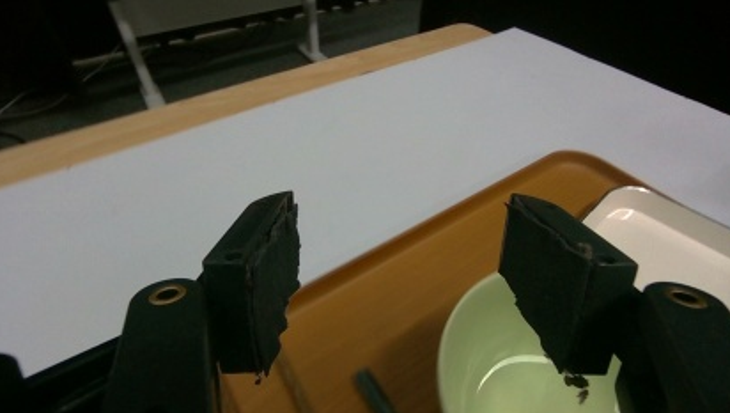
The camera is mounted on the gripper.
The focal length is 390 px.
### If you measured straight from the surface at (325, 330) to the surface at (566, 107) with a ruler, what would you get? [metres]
Around 0.367 meters, point to point.

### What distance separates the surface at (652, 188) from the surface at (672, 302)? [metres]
Just about 0.311 meters.

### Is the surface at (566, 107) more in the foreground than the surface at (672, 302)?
no

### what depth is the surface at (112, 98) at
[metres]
I'd say 1.564 meters.

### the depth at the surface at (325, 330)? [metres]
Estimated at 0.232 meters.

